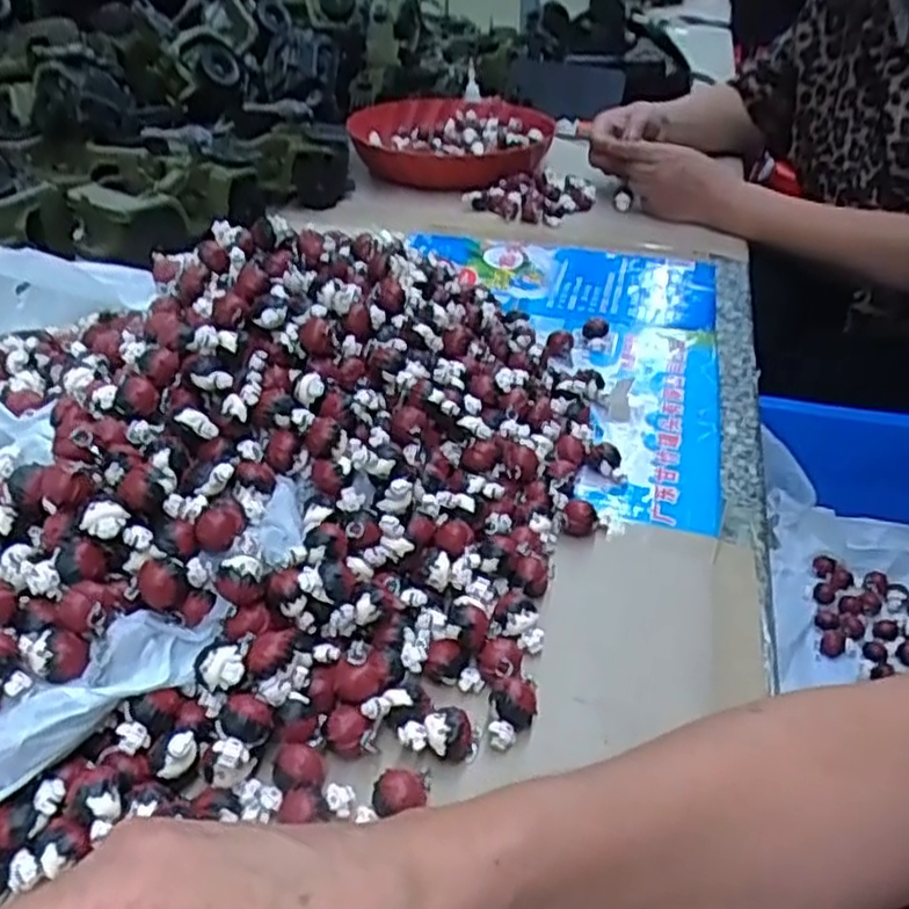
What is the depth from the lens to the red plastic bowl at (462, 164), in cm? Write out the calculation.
Edge pixels: (347, 133), (555, 133)
Real span parallel to the image plane ≈ 24.8 cm
Apparent span = 555 - 347 = 208 px
Focal length ≈ 840 px
Depth = focal length × real span / apparent span = 840 × 24.8 / 208 = 100.2 cm
